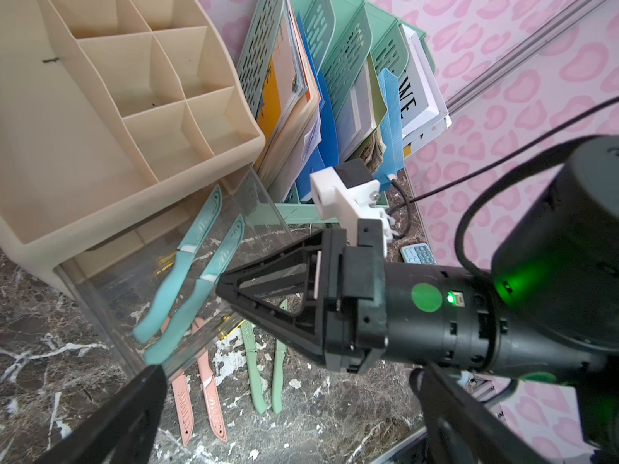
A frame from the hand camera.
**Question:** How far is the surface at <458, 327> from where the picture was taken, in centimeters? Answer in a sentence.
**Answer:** The distance from the camera to the surface at <458, 327> is 13.8 centimetres.

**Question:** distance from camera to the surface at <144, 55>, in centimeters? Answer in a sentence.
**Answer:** The distance between the lens and the surface at <144, 55> is 20.8 centimetres.

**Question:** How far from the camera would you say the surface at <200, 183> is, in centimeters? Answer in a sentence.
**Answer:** The surface at <200, 183> is at a depth of 22.3 centimetres.

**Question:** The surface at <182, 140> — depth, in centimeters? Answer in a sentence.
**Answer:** The range from the camera to the surface at <182, 140> is 23.7 centimetres.

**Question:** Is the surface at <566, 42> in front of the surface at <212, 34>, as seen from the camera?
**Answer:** No.

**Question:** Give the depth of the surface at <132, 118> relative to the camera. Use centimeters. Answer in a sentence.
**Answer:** From the lens, the surface at <132, 118> is about 18.4 centimetres away.

